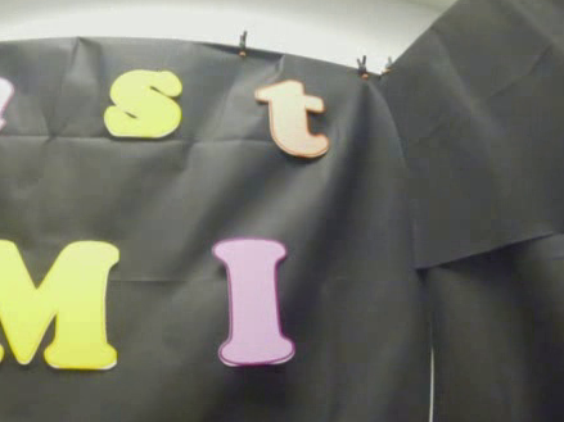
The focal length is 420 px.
Estimate depth: pixel (28, 5). Round it.
47 in

Estimate depth: pixel (86, 391). Round it.
26 in

Estimate depth: pixel (230, 195). Round it.
37 in

Estimate depth: pixel (365, 367). Round it.
34 in

Estimate depth: pixel (154, 199). Round it.
36 in

